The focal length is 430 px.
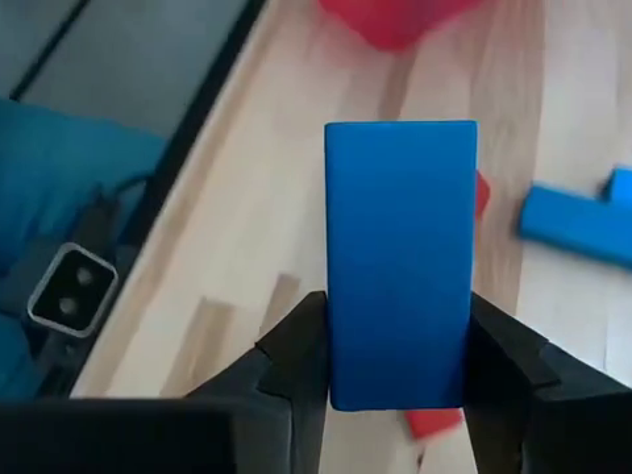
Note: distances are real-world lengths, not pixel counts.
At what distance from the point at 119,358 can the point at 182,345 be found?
3.9cm

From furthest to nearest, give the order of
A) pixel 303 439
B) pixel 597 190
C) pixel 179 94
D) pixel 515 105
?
pixel 179 94, pixel 515 105, pixel 597 190, pixel 303 439

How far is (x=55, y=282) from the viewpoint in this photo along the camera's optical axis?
0.231m

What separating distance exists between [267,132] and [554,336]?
223 mm

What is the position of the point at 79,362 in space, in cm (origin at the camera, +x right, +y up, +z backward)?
(-13.9, -7.4, -25.7)

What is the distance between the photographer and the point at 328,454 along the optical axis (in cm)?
20.8

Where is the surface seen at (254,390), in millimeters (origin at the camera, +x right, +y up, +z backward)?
(-9, -22, -61)

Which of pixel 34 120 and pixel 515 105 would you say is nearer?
pixel 515 105

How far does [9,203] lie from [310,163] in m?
0.521

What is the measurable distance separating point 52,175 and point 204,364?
510mm

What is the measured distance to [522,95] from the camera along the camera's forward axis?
0.908ft

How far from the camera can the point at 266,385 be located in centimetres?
6.3

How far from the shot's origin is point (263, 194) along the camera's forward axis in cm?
28.5

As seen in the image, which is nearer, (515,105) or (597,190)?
(597,190)

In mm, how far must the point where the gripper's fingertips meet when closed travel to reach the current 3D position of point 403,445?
127

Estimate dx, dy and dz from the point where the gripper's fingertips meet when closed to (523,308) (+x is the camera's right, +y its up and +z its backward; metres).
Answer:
(0.093, -0.019, -0.110)

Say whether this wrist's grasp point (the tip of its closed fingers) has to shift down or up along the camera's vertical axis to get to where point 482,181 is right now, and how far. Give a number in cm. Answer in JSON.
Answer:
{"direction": "up", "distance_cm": 5.0}

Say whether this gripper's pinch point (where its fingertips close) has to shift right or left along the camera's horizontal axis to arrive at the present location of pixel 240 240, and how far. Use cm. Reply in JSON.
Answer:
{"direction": "left", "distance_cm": 6.4}

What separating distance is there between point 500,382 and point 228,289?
0.682 feet

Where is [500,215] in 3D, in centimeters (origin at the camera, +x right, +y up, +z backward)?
(10.8, 1.3, -24.3)

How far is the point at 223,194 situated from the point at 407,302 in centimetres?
22.6

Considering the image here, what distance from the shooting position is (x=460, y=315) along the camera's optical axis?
0.085 metres

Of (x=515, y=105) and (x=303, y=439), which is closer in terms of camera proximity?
(x=303, y=439)

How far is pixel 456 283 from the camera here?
8.3 cm

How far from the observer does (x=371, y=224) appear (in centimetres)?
8.3

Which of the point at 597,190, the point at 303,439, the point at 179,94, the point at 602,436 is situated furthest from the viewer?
the point at 179,94

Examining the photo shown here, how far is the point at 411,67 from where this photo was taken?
30.7 cm
